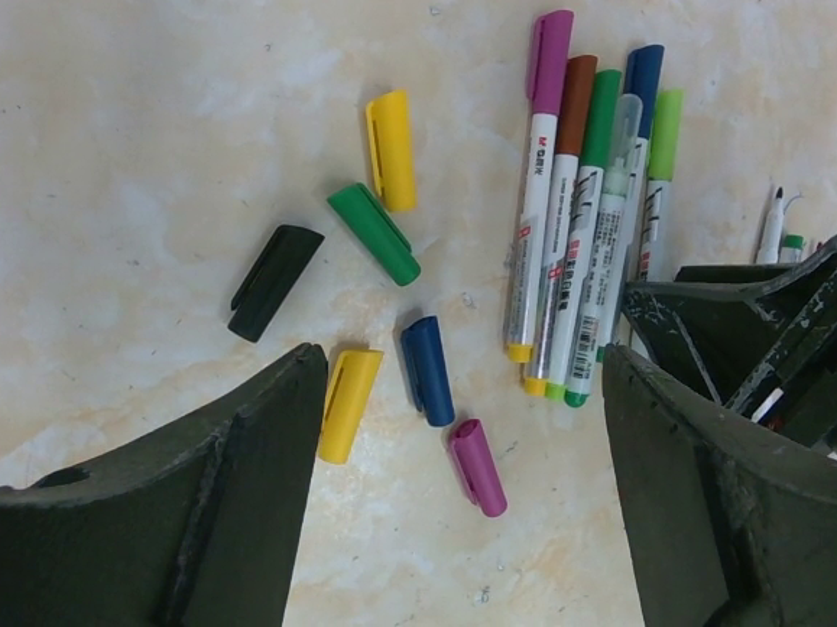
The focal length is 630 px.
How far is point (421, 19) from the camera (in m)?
0.228
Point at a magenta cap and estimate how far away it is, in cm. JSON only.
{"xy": [552, 28], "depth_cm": 24.6}
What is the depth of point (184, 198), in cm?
19.5
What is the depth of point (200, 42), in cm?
19.3
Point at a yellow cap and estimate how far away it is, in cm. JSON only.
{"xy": [356, 367], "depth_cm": 21.9}
